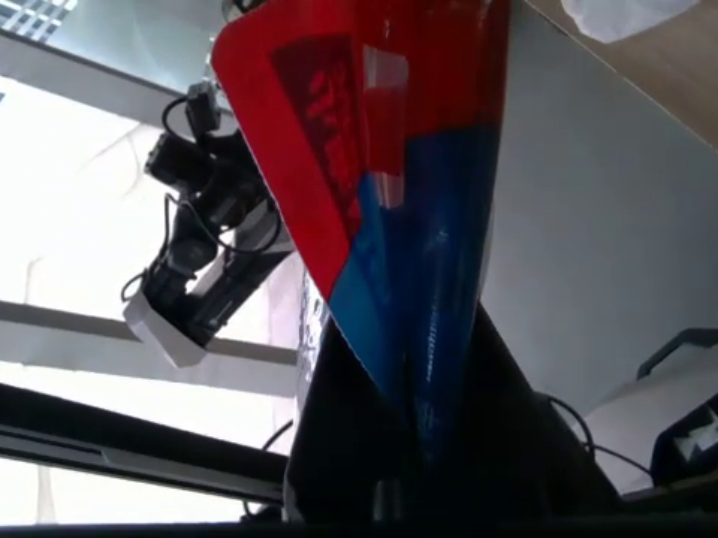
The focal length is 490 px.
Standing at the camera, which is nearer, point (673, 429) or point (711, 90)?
point (711, 90)

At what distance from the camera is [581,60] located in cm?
151.9

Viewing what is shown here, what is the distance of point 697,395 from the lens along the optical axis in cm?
88.5

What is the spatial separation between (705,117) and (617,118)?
1079 mm

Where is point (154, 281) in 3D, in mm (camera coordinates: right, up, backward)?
(-269, -17, -639)

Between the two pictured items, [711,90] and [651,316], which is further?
[651,316]

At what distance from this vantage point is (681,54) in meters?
0.476

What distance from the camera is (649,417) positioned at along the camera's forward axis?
948 mm

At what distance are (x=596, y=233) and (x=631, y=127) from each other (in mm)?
303

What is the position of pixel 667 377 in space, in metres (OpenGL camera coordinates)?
(0.592, -0.208, -0.941)

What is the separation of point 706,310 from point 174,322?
3.479 ft

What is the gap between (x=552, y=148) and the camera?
1.580m

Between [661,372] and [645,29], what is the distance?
27.78 inches

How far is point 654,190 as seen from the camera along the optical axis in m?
1.234

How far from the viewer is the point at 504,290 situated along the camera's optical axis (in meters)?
1.577

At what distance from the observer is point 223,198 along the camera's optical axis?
57.6 centimetres

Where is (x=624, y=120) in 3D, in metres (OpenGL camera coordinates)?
(0.741, 0.416, -1.370)

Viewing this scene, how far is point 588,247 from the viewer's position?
1.369 metres

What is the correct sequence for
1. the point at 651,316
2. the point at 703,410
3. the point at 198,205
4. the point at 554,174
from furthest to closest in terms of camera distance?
the point at 554,174 > the point at 651,316 > the point at 703,410 > the point at 198,205

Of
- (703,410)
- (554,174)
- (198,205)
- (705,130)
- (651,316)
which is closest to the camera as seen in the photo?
(705,130)

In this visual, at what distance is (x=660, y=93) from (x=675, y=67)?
0.026 metres

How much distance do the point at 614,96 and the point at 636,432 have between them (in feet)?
3.148

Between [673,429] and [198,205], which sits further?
[673,429]
